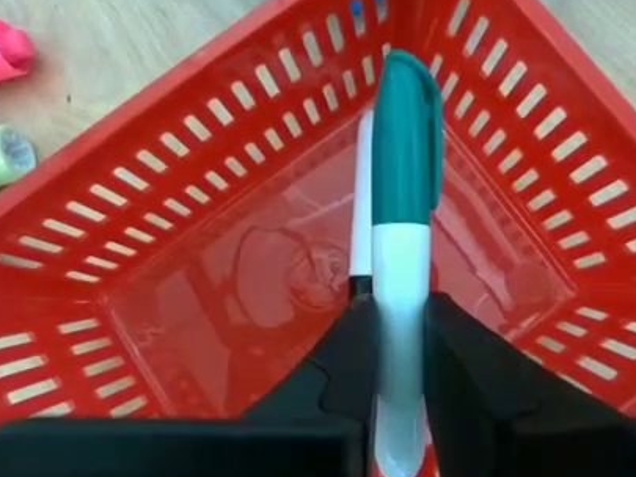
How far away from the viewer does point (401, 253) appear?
9.6 centimetres

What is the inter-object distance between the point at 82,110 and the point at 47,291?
0.07m

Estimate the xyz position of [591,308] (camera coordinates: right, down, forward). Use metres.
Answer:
(0.074, 0.019, 0.136)

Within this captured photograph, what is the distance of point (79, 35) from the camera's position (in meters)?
0.18

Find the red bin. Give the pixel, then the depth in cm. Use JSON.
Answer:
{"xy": [153, 256], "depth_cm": 16.3}

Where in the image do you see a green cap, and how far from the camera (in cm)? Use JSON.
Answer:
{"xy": [399, 129], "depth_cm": 9.6}

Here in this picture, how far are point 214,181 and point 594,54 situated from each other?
12.6cm

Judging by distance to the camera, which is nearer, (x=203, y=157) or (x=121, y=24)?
(x=203, y=157)

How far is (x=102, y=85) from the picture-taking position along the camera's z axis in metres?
0.18

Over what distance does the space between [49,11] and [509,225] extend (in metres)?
0.17

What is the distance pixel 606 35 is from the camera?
0.513ft

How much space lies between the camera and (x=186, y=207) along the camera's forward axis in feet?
0.51

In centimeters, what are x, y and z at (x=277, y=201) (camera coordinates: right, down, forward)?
(-1.3, -1.2, 16.2)

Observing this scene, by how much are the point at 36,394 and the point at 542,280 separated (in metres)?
0.14

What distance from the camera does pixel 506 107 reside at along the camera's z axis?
128 mm

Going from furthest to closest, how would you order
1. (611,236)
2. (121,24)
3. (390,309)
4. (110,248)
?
(121,24) > (110,248) > (611,236) > (390,309)

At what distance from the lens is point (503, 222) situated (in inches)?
5.96

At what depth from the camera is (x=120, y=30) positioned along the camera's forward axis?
0.586 ft

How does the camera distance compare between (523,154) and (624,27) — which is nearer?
(523,154)
